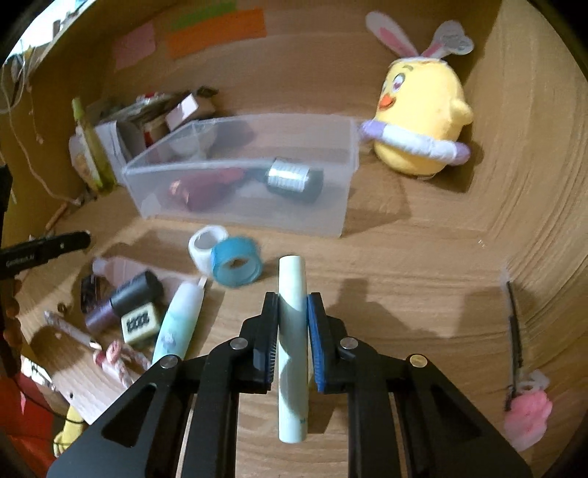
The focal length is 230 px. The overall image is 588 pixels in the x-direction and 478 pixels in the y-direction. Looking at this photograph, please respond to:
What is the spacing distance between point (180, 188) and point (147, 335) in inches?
5.75

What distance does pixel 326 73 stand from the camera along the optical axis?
0.304 metres

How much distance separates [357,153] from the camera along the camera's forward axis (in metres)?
0.173

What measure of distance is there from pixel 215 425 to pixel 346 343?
5.2 centimetres

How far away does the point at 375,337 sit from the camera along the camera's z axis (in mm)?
139

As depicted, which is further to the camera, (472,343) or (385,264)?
(385,264)

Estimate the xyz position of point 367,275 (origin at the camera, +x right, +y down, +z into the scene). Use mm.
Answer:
(64, 25, 177)

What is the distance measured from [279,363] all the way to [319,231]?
0.134 metres

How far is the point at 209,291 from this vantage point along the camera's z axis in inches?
6.95

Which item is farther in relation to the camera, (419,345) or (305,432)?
(419,345)

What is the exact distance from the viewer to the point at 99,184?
323 mm

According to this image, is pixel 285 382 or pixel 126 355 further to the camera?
pixel 126 355

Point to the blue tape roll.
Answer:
(234,267)

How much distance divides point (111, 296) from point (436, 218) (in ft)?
1.090

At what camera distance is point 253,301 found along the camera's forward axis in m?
0.168

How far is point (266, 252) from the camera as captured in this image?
8.01 inches

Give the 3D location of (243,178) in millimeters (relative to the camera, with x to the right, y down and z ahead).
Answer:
(-39, -55, 183)

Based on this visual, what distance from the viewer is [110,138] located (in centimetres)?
27.2

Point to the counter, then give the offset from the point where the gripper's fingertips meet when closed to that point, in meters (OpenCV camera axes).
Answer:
(405,275), offset (0.096, -0.010, 0.043)

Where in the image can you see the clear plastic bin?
(241, 172)
